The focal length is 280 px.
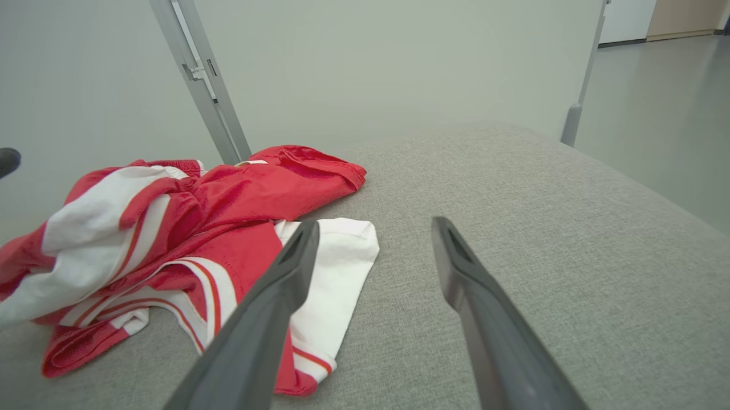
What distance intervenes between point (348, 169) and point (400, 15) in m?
0.51

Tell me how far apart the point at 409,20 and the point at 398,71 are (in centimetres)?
10.8

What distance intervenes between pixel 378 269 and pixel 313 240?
13.5 cm

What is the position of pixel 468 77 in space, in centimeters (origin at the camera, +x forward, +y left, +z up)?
(72.1, -26.8, 32.6)

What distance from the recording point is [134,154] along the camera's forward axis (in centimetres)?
68.4

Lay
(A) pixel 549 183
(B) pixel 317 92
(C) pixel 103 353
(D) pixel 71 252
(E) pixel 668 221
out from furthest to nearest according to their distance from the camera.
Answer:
(B) pixel 317 92
(A) pixel 549 183
(E) pixel 668 221
(C) pixel 103 353
(D) pixel 71 252

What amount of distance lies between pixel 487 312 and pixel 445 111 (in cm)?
76.8

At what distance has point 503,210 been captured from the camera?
267 mm

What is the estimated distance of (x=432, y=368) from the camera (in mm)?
166

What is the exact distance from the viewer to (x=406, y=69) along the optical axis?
0.69 metres

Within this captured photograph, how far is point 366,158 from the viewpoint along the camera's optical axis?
15.64 inches

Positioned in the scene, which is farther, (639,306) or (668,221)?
(668,221)

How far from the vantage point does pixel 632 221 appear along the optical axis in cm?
23.8

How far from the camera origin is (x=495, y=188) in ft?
0.97

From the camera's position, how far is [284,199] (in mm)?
260

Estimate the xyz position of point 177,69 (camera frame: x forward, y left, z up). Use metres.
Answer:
(0.608, 0.412, 0.297)

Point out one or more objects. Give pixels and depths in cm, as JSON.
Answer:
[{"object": "garment", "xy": [274, 188], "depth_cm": 27.0}]

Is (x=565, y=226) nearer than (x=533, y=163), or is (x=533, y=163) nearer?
(x=565, y=226)
